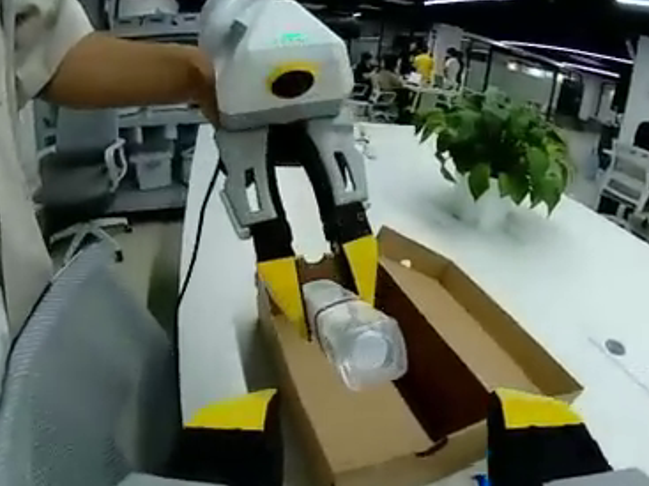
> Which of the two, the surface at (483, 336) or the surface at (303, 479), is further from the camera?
The surface at (483, 336) is the more distant one.
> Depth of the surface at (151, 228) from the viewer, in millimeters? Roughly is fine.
The depth is 2317 mm.
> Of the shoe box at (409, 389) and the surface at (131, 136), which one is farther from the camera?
The surface at (131, 136) is the farther one.
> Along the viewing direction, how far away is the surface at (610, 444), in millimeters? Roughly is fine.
The depth is 288 mm.
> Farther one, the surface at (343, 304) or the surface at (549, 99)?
The surface at (549, 99) is the more distant one.
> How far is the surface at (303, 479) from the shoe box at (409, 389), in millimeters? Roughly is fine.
Close to 161 mm.
